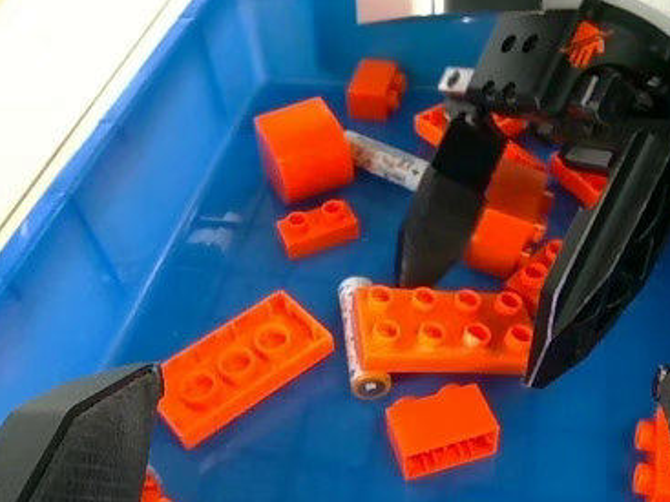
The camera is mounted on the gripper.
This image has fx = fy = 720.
Query: The big orange block at (256, 353), length end to end? Tell me briefly.
Result: Approximately 5.8 centimetres.
Query: How far from the camera would you say the silver-grey battery at (369, 384) is? Answer in a sentence.
Result: It's 23.2 centimetres away.
Query: I'd like the distance from the camera to the big orange block at (256, 353). Tell me briefly.
Result: Around 24.2 centimetres.
